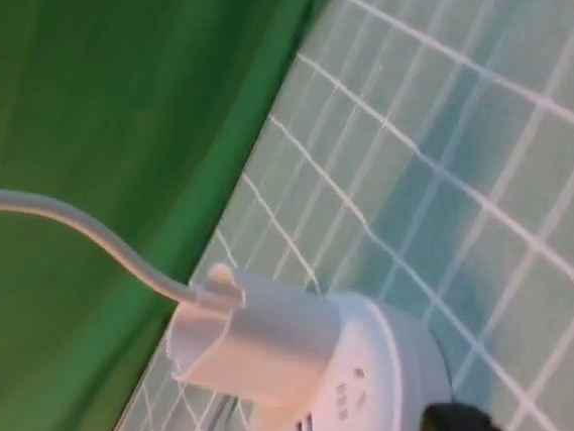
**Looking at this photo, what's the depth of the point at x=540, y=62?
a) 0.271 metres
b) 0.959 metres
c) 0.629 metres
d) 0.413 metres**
d)

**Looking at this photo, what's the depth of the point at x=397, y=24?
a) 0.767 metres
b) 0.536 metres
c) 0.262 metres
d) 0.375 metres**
b)

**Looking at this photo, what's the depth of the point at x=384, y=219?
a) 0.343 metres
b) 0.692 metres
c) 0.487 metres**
c)

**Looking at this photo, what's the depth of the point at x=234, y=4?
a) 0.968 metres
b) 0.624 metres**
b)

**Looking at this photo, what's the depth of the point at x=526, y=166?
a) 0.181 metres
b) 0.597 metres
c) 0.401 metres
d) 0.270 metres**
c)

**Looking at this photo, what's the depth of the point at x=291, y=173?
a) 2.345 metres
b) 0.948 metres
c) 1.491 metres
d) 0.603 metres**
d)

